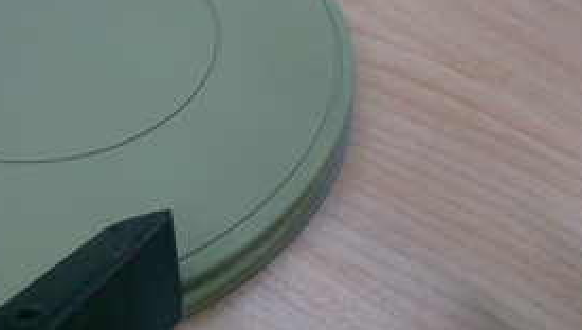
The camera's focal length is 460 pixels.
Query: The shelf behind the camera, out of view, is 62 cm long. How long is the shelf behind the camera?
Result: The shelf behind the camera is 62 cm long.
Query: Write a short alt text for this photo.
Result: A round, flat green object with circular grooves sits on a light wood-grain surface, with a dark gripper part in the corner.
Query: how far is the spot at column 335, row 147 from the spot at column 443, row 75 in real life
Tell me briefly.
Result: I'd say 58 mm.
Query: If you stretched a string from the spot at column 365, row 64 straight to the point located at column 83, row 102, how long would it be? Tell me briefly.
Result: The distance is about 89 mm.
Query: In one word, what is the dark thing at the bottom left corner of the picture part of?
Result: Gripper
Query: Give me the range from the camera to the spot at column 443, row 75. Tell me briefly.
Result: The spot at column 443, row 75 sits about 158 mm away.
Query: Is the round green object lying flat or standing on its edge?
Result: Lying flat
